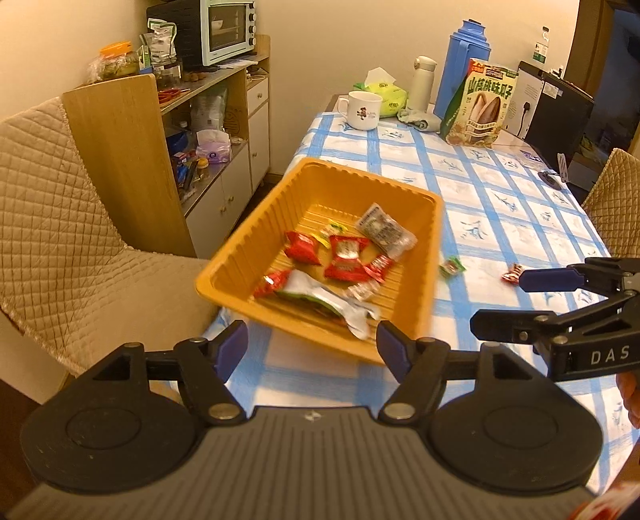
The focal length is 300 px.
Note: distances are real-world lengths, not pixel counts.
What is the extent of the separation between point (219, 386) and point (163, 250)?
3.484 feet

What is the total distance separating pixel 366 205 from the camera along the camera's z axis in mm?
432

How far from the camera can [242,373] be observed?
27.3cm

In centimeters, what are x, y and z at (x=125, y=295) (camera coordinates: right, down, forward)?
(-50.6, 11.4, 69.1)

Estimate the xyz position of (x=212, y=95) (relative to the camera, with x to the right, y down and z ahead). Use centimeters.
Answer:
(-42.5, -67.0, 109.2)

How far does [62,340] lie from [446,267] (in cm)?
87.6

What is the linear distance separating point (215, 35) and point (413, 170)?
3.115 feet

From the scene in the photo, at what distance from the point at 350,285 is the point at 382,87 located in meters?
0.639

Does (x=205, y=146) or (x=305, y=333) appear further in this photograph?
(x=205, y=146)

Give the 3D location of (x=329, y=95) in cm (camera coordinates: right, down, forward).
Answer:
(8.6, -78.9, 135.3)

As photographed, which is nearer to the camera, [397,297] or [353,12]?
[397,297]

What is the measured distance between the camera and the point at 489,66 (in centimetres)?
52.1

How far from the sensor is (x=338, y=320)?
310 millimetres

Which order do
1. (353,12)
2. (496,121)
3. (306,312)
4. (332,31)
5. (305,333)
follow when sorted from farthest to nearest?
1. (332,31)
2. (353,12)
3. (496,121)
4. (306,312)
5. (305,333)

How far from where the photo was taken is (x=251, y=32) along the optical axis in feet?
3.580

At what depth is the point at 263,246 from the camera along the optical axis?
34.7cm

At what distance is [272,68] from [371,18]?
55.6 cm

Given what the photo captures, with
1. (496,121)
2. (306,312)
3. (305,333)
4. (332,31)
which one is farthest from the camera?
(332,31)

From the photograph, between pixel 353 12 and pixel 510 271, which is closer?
pixel 510 271

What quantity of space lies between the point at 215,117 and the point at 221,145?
0.177m

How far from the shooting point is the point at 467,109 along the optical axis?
1.995 ft

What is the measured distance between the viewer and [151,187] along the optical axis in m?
0.793

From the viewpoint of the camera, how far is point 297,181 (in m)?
0.404
